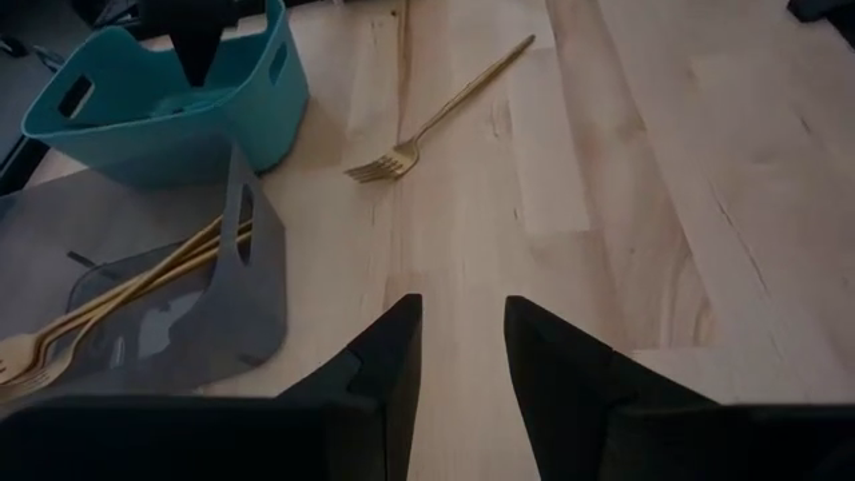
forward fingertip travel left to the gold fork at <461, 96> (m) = 0.28
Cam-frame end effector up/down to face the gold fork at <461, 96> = up
